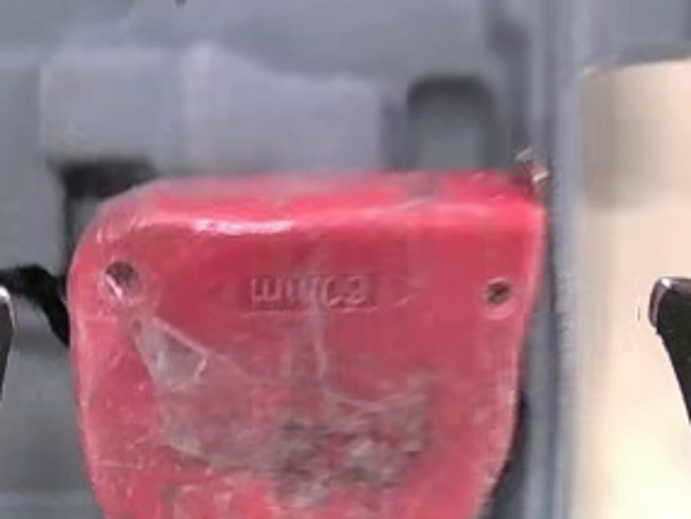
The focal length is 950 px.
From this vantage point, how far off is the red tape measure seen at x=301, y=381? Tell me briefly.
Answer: That's 11.5 cm.
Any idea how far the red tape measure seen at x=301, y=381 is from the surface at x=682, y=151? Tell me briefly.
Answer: Best guess: 7.4 cm.
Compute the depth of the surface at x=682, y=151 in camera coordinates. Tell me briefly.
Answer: 15.0 cm.
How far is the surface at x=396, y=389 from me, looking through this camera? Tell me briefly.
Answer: Estimated at 11.7 cm.
